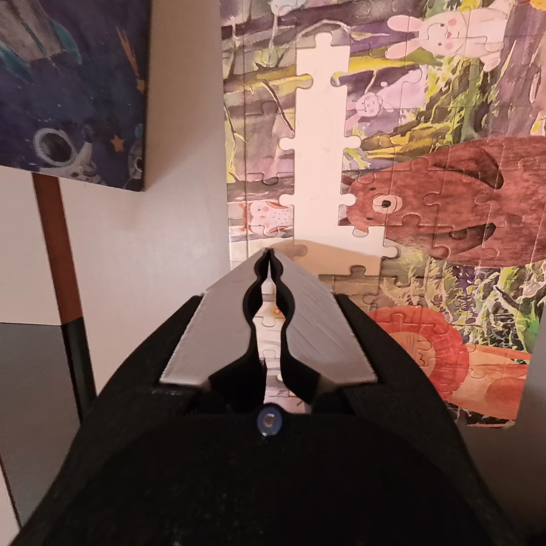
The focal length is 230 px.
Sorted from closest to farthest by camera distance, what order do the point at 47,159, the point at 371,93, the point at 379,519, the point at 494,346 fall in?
the point at 379,519 < the point at 47,159 < the point at 371,93 < the point at 494,346

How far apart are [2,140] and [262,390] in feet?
0.668

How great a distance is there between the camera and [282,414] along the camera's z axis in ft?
0.174

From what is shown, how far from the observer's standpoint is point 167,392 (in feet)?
0.200

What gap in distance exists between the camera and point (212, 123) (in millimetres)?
148

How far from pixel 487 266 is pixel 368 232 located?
0.082 meters

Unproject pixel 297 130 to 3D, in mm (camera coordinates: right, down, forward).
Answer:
(15, -90, 145)

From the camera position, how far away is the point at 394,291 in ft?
0.531

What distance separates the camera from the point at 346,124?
0.141m

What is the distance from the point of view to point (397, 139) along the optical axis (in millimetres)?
141

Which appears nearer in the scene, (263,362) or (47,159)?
(47,159)

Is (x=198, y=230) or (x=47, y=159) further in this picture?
(x=198, y=230)

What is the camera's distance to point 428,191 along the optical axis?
0.479 ft

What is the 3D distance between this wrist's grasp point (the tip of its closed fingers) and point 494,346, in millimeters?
173

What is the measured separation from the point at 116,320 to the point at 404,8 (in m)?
0.278

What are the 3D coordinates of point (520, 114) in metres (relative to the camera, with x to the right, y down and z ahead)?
(0.144, -0.092, 0.133)

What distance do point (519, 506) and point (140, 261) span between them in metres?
0.370

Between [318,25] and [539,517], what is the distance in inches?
15.98

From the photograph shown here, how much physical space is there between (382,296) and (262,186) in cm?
11.3

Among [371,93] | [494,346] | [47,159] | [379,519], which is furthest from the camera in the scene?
[494,346]

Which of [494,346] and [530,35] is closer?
[530,35]

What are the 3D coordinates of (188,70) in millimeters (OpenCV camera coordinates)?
(-52, -126, 142)

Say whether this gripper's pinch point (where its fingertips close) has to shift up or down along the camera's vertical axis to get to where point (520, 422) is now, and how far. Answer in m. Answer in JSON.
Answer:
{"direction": "down", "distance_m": 0.129}

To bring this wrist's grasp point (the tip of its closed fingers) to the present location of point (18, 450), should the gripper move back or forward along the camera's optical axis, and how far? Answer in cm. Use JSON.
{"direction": "forward", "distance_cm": 7.1}

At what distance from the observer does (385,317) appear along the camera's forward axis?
6.55 inches

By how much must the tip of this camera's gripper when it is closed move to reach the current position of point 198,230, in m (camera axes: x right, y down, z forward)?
(-0.053, -0.016, 0.011)

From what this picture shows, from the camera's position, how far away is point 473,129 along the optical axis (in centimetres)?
13.7
